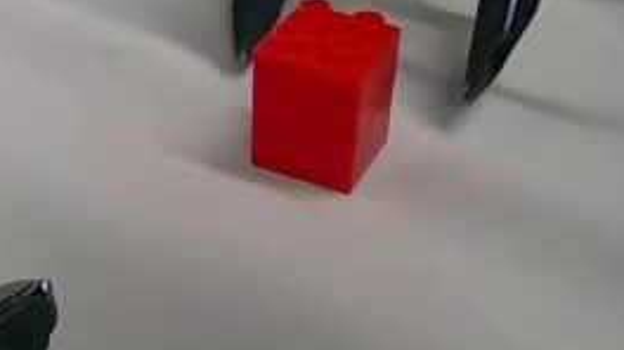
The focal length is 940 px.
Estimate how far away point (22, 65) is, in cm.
29.5
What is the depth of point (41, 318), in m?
0.097
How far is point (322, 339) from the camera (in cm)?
21.2
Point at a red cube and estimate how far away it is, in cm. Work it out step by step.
Position in the image: (325, 69)
Edge pixels: (307, 180), (333, 9)
Size in pixels = sqrt((333 - 307)^2 + (180 - 9)^2) = 173 px
Real size: about 4.5 cm
Distance from the camera = focal length * real size / size in pixels = 940 * 4.5 / 173 = 24.5 cm
